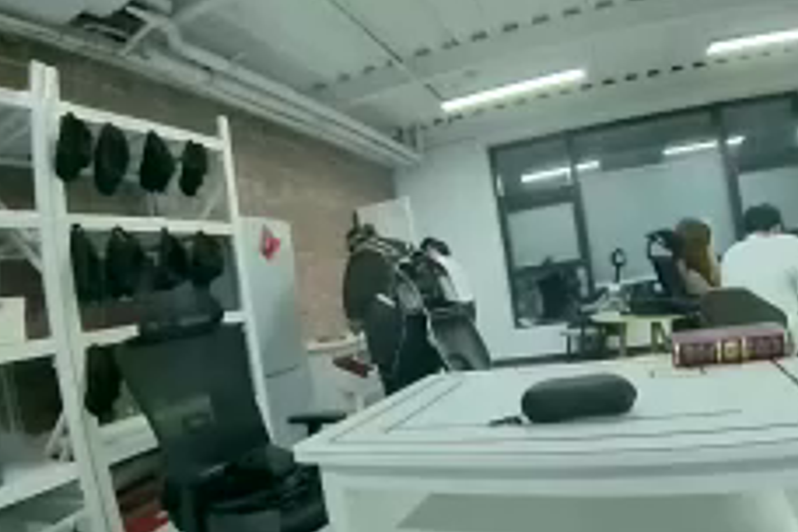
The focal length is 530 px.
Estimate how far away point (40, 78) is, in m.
1.60
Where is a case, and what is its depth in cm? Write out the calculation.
Position in the image: (575, 393)
Edges: (521, 404), (636, 391)
Size in pixels = √((636 − 521)² + (404 − 391)²) = 116 px
Real size ≈ 16.6 cm
Distance from the camera = focal length × real size ÷ size in pixels = 530 × 16.6 ÷ 116 = 75.8 cm
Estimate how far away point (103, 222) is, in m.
1.86
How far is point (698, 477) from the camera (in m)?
0.57
